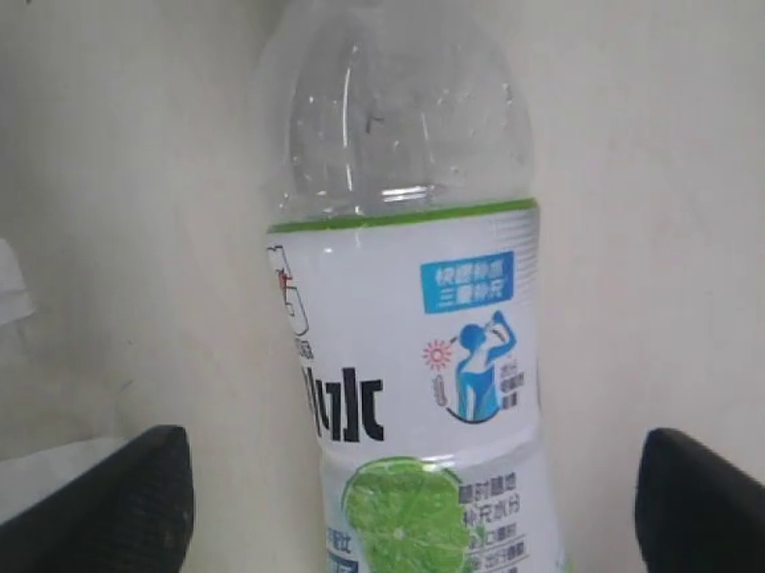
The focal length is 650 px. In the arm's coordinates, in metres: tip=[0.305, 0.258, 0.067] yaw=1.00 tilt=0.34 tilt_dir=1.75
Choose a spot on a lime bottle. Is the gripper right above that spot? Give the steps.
Lime bottle: at (411, 373)
Where the gripper would land: (395, 439)
Error right in the image ≈ 0.003 m
Error up in the image ≈ 0.015 m
Image right, in the arm's axes = (cos(yaw), sin(yaw)) = (cos(1.00), sin(1.00)) = (0.540, 0.841)
Image up, in the arm's axes = (-sin(yaw), cos(yaw)) = (-0.841, 0.540)
Move = error right × image right + error up × image up = 0.003 × (0.540, 0.841) + 0.015 × (-0.841, 0.540) = (-0.011, 0.011) m
Goal = tip + move = (0.305, 0.258) + (-0.011, 0.011) = (0.294, 0.269) m
Length of the move = √((-0.011)² + 0.011²) = 0.016 m
Lined up (within 0.02 m)? 0.016 < 0.02, so yes
